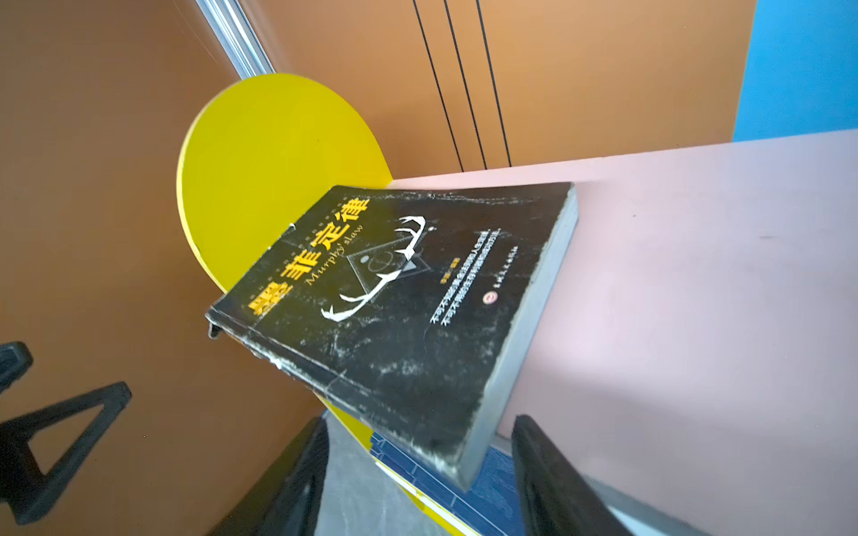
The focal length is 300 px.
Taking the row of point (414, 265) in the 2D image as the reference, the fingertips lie below it.
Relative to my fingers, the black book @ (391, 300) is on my left.
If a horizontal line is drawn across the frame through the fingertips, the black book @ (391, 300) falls above it.
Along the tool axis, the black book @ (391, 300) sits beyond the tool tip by 2.3 in.
